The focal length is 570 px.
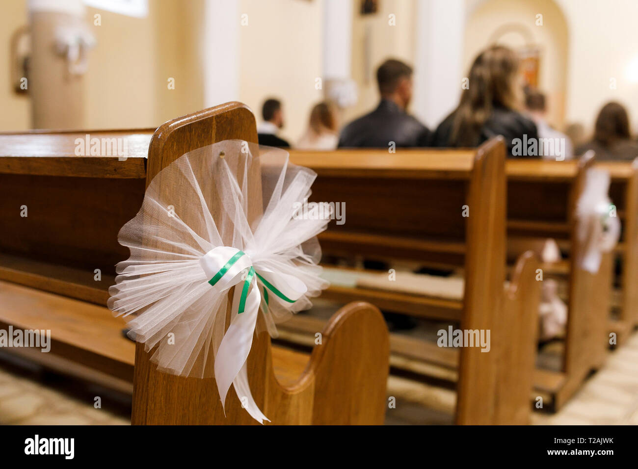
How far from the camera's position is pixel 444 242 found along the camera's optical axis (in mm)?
2227

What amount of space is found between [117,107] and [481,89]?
3.92 metres

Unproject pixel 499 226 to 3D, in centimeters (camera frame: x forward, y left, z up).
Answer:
(192, -60, 3)

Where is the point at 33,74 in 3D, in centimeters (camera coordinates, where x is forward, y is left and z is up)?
(457, 228, 127)

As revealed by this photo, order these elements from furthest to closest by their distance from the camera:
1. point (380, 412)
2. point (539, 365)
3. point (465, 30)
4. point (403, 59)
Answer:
point (465, 30) → point (403, 59) → point (539, 365) → point (380, 412)

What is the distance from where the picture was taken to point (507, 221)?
8.87 ft

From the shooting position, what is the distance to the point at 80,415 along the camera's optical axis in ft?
7.17

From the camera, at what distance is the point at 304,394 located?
4.28 feet

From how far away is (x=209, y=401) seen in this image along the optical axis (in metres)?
1.01

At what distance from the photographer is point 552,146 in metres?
4.71

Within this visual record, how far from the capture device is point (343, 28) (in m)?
6.67

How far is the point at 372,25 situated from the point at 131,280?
748 cm

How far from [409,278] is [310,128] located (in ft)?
9.62

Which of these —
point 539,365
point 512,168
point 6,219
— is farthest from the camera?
point 539,365

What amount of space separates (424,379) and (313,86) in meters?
5.82

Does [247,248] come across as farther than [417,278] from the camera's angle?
No

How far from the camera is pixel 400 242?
216 cm

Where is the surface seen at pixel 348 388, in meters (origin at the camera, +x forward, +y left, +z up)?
(1.48, -0.08, -0.40)

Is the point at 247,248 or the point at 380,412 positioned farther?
the point at 380,412

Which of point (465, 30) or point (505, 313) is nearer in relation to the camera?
point (505, 313)

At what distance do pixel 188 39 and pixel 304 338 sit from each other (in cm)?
383

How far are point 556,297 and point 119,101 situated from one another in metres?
4.44

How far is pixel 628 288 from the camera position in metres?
3.27
